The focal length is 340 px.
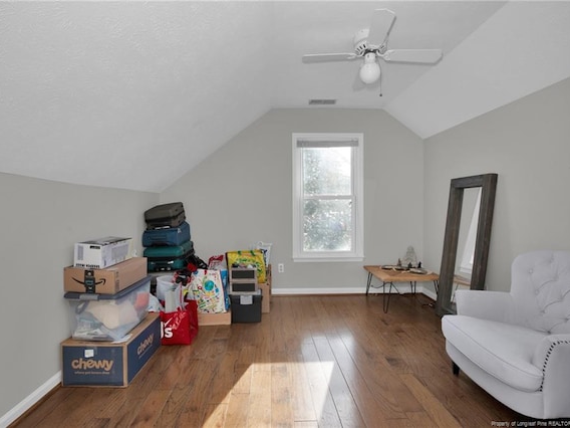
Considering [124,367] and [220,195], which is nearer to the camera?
[124,367]

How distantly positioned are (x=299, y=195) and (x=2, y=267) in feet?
10.7

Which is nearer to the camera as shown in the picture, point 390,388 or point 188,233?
point 390,388

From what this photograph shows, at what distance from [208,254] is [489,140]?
3.42 m

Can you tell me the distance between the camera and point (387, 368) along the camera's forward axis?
100 inches

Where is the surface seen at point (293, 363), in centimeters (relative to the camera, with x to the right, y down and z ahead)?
(6, 115, 262)

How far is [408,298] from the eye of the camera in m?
4.41

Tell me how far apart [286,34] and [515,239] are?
2542 mm

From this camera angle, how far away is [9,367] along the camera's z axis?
5.97ft

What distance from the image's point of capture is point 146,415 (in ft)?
6.43

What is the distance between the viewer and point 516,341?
1968 millimetres

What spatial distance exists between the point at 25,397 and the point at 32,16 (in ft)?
6.64

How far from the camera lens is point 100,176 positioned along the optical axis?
2662 mm

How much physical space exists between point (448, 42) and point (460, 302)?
2034mm

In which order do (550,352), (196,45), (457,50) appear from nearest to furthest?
(550,352)
(196,45)
(457,50)

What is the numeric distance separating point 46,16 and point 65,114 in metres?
0.62

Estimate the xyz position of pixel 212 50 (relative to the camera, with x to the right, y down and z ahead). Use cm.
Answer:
(-49, -109, 225)

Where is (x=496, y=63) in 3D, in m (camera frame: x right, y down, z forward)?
(1.65, -1.17, 2.68)

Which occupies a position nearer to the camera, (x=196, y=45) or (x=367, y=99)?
(x=196, y=45)

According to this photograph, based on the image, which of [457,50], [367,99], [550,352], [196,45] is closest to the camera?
[550,352]

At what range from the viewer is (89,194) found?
2.66 meters

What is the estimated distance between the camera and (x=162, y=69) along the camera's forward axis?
6.68 ft

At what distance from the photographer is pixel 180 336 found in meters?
2.91
